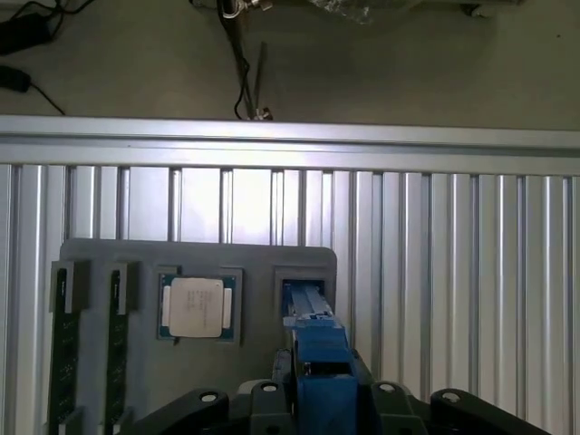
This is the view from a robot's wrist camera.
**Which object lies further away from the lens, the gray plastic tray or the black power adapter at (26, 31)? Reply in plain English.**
Looks like the black power adapter.

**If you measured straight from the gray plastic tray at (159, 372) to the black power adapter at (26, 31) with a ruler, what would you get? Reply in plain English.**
That's roughly 126.3 cm.

